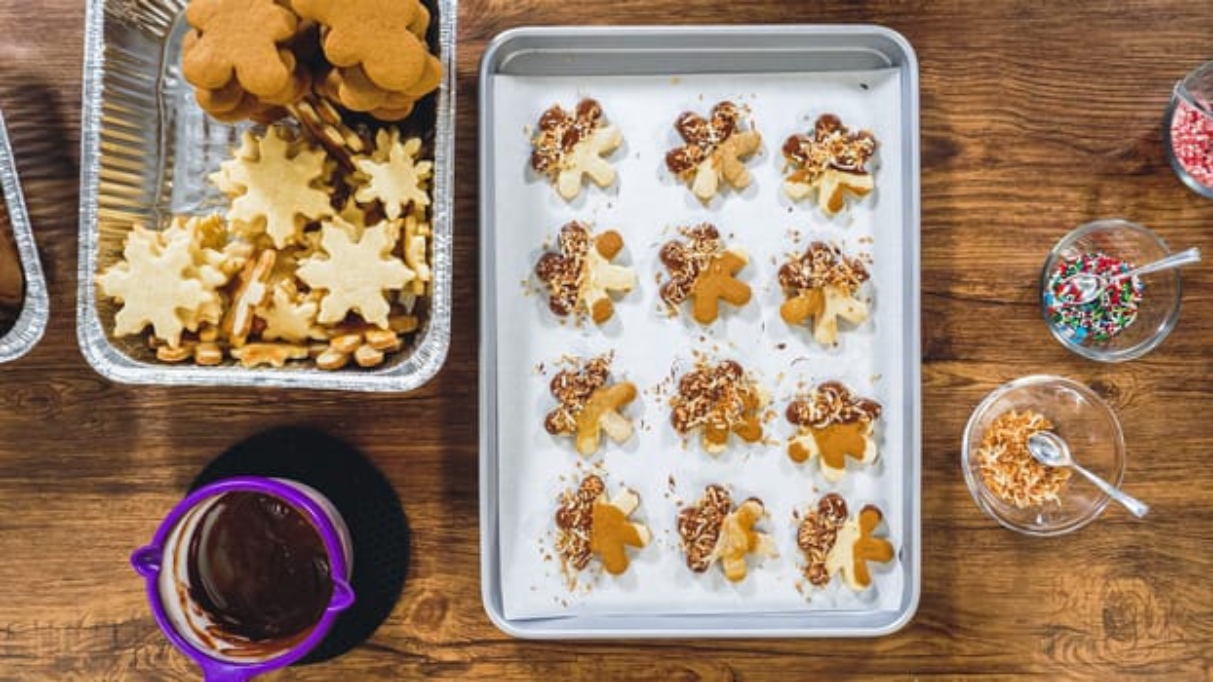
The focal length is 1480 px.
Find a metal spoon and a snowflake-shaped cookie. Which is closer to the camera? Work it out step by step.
Metal spoon: at (1061, 456), depth ≈ 111.0 cm
Snowflake-shaped cookie: at (156, 287), depth ≈ 100.1 cm
Comparison: 100.1 < 111.0
Closer: snowflake-shaped cookie
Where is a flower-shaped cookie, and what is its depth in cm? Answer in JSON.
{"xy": [597, 527], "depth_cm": 108.4}
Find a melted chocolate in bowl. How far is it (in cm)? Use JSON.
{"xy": [246, 577], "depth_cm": 103.6}
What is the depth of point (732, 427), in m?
1.099
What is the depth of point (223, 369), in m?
0.988
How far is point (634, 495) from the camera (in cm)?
110.0
